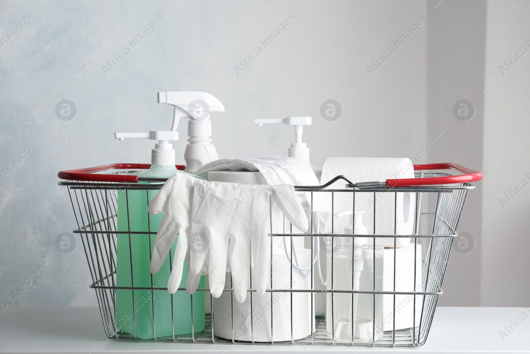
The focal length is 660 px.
<question>Check whether the width of the white latex glove @ x=227, y=231 is under 17 centimetres. True or false?</question>
<answer>True</answer>
<question>To pick up the clear plastic sanitizer bottle @ x=354, y=278, how wide is it across (cm)? Just the number.</question>
<answer>5.5</answer>
<question>Between the two, the green liquid soap bottle @ x=140, y=259 and the clear plastic sanitizer bottle @ x=354, y=278, which is the larger?</question>
<answer>green liquid soap bottle</answer>
<question>the white spray bottle @ x=195, y=124 broader than 4 centimetres
True or false?</question>
<answer>True</answer>
